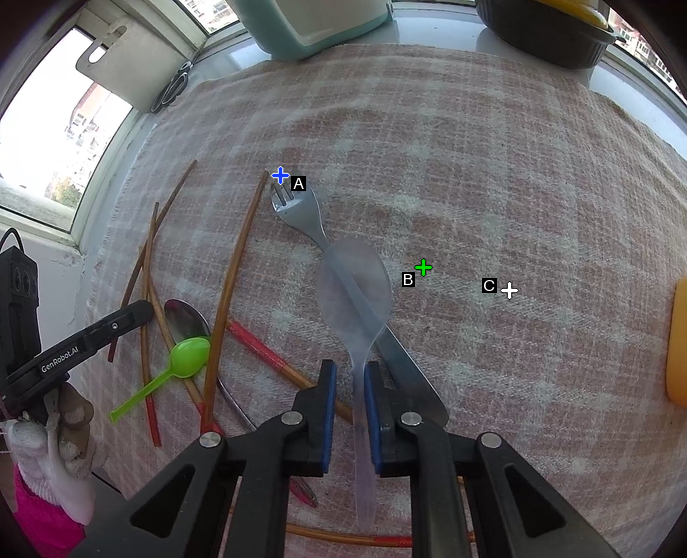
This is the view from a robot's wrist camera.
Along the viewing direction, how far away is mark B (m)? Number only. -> 0.127
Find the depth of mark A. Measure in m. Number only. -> 0.162
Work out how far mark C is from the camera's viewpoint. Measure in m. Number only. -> 0.113
